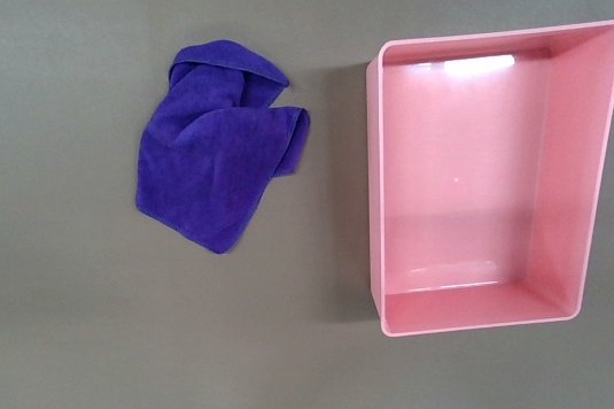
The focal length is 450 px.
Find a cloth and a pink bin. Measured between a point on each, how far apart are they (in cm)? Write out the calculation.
Cloth: pixel (215, 144), depth ≈ 52.1 cm
Pink bin: pixel (488, 124), depth ≈ 54.6 cm
Difference across the image ≈ 33.6 cm
Depth difference = 54.6 − 52.1 = 2.5 cm
Straight-line distance = √(difference across the image² + depth difference²) = √(33.6² + 2.5²) = 33.7 cm
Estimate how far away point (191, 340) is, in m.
0.64
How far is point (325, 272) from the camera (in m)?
0.61
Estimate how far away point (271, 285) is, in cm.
61.5
